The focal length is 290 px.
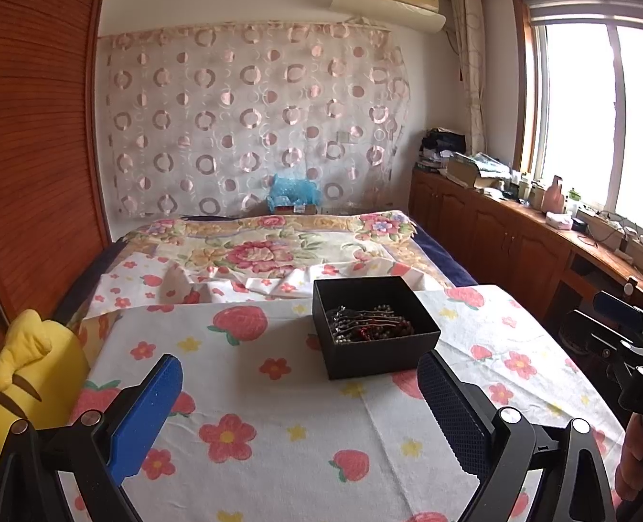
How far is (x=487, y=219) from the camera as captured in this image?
1.534 metres

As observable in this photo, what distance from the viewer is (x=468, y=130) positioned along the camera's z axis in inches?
75.48

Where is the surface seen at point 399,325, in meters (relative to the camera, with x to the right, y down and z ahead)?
(0.101, 0.081, 0.363)

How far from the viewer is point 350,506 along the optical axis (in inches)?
7.10

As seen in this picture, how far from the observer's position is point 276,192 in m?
2.120

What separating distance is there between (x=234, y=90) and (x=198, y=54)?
407 millimetres

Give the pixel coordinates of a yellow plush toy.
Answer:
(26, 387)

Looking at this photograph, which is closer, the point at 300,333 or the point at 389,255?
the point at 300,333

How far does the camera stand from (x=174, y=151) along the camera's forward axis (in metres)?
1.812

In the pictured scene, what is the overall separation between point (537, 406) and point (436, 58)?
2565mm

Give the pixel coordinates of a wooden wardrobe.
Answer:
(14, 163)

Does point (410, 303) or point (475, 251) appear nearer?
point (410, 303)

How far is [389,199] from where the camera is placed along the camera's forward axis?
2.343 m

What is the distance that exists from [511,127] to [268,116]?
1.747m

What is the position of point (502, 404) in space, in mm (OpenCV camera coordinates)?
(220, 168, 272)

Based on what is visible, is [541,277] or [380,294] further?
[541,277]

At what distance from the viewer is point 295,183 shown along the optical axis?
2.129 metres

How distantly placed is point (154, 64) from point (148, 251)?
149.4 cm

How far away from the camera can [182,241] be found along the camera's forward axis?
1.224m

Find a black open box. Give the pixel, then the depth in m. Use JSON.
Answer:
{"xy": [372, 329], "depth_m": 0.369}

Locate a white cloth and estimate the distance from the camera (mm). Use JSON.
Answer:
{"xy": [281, 463], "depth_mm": 216}
